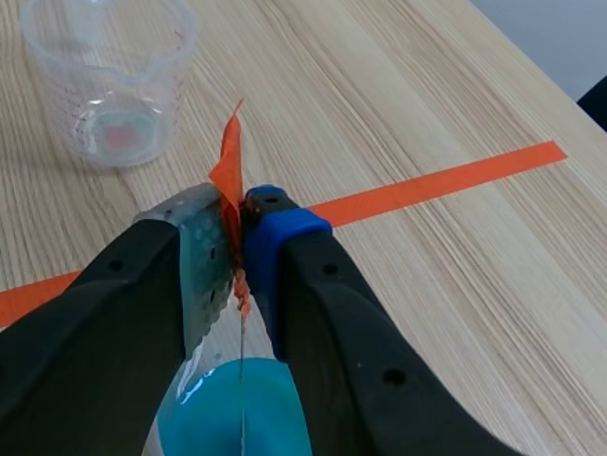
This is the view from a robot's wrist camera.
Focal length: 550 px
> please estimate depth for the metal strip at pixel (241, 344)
29.1 centimetres.
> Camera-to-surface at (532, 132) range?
45.1 centimetres.
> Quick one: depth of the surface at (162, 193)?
33.6 centimetres.
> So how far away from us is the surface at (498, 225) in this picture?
38.2 centimetres.
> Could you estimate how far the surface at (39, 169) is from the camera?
32.7 centimetres.
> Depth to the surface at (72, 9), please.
30.9 centimetres.
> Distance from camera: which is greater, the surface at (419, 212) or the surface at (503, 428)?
The surface at (419, 212).
